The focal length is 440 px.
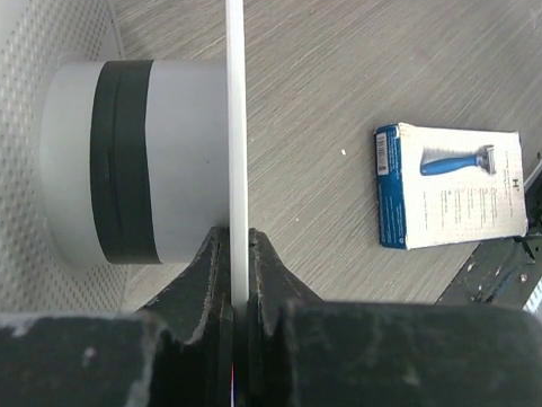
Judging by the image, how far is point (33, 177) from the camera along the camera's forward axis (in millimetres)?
134

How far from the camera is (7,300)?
0.399ft

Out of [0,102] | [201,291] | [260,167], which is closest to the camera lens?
[201,291]

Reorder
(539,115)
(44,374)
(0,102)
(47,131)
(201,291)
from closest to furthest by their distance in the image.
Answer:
(44,374), (201,291), (0,102), (47,131), (539,115)

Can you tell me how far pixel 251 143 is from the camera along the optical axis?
359 mm

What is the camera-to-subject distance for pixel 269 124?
0.37m

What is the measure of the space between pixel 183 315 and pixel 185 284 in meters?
0.02

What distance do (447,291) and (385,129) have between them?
0.630ft

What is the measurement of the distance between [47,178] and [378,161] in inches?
13.12

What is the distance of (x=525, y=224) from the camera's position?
49.8 centimetres

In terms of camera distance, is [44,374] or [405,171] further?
[405,171]

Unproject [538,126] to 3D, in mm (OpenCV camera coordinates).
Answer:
(345, -100, 583)

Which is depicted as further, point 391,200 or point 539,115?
point 539,115

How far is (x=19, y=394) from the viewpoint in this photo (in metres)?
0.03

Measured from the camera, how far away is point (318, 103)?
1.300ft

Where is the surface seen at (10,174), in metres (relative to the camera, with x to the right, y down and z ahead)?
(-0.075, -0.008, 0.123)

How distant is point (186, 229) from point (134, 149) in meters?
0.03

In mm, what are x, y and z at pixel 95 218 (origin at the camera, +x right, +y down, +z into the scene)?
(-60, 5, 147)

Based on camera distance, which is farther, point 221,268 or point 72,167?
point 72,167

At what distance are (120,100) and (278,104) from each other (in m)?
0.24

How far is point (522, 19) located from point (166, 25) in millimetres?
487

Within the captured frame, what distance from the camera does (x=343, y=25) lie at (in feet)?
1.36

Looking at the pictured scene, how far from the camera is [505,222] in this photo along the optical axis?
48.0 cm
